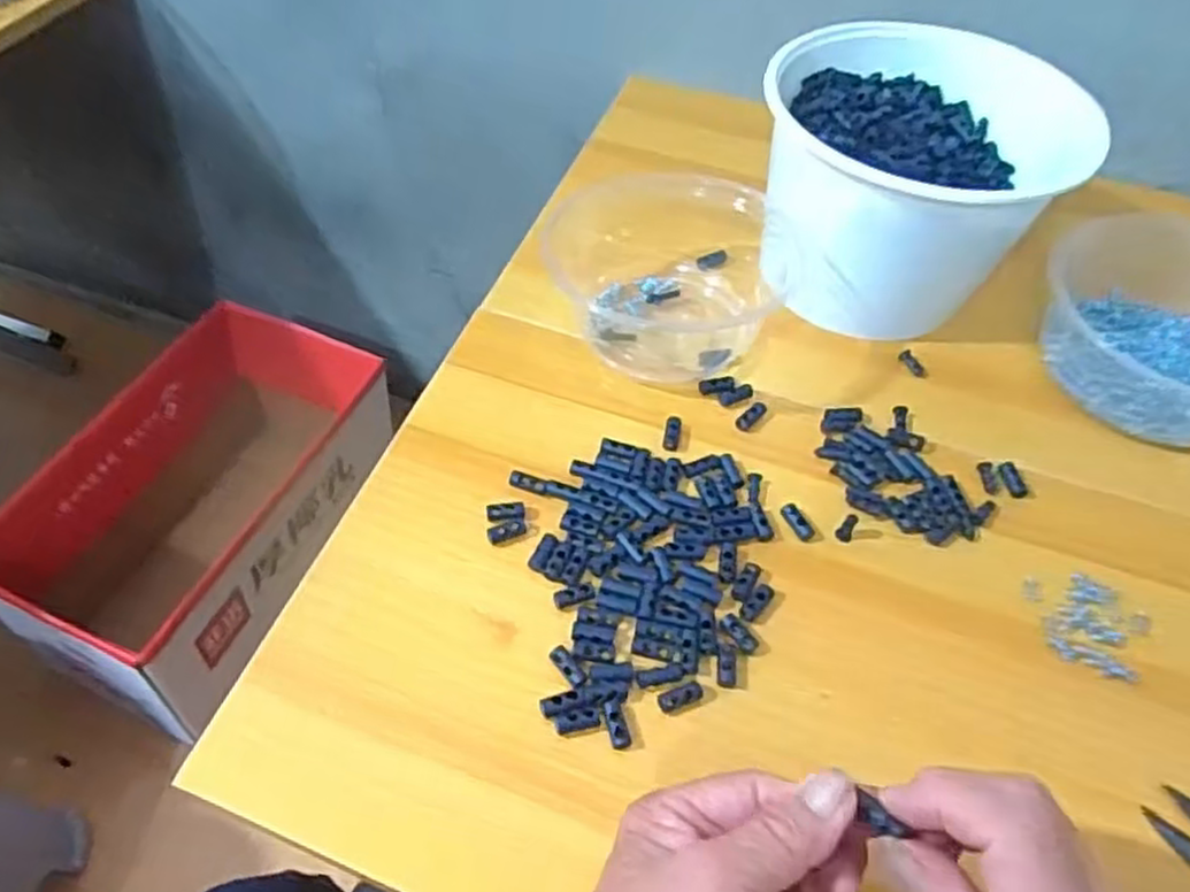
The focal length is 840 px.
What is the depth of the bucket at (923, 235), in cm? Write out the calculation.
Edges: (769, 152), (1109, 152)
Real size ≈ 19.3 cm
Apparent size = 1109 − 769 = 340 px
Distance = focal length × real size ÷ apparent size = 840 × 19.3 ÷ 340 = 47.7 cm
